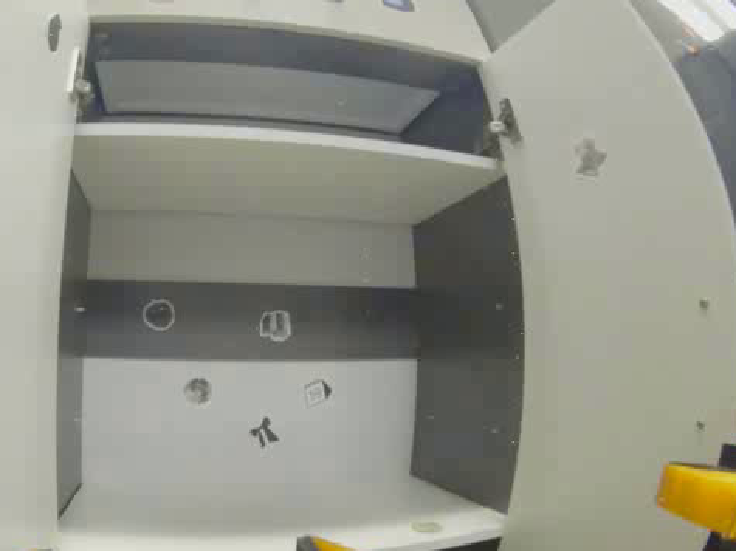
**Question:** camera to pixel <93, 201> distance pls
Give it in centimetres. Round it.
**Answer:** approx. 52 cm

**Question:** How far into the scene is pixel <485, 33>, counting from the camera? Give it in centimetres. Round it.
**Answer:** approx. 65 cm

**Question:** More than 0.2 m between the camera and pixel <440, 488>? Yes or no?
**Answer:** yes

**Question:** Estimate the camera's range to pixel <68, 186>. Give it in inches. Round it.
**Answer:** approx. 16 in

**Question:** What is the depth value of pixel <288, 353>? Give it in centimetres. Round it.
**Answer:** approx. 61 cm

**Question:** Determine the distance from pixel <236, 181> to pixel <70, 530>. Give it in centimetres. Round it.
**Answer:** approx. 45 cm

